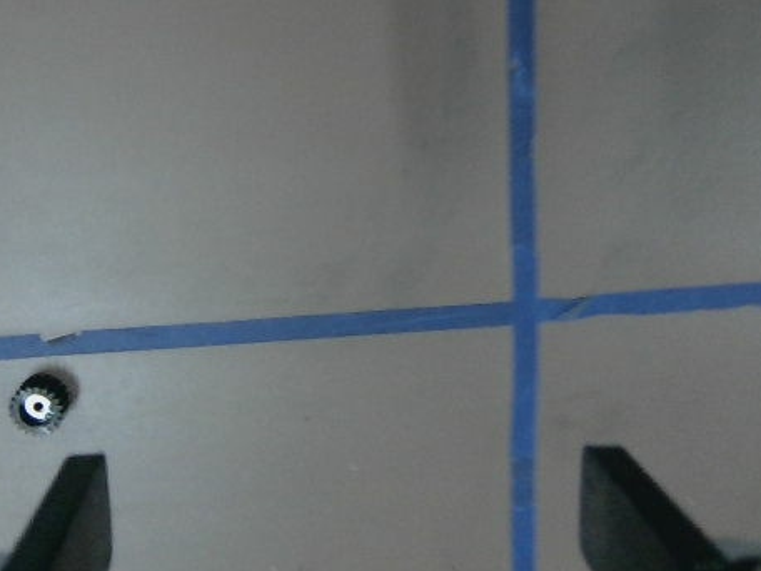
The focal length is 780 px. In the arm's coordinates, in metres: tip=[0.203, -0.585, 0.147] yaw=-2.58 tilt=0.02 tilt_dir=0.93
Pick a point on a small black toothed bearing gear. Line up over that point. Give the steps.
Small black toothed bearing gear: at (39, 406)
Where the gripper would land: (319, 290)
Error right in the picture ~ -0.113 m
Error up in the picture ~ -0.047 m
Picture right, in the arm's axes = (cos(yaw), sin(yaw)) = (cos(-2.58), sin(-2.58)) = (-0.846, -0.533)
Picture up, in the arm's axes = (-sin(yaw), cos(yaw)) = (0.533, -0.846)
Move = error right * picture right + error up * picture up = -0.113 * (-0.846, -0.533) + (-0.047) * (0.533, -0.846) = (0.071, 0.100) m
Target = tip + move = (0.203, -0.585) + (0.071, 0.100) = (0.274, -0.485) m
Length of the move = sqrt(0.071**2 + 0.100**2) = 0.123 m
Lined up before moving (within 0.02 m)? 0.123 >= 0.02, so no
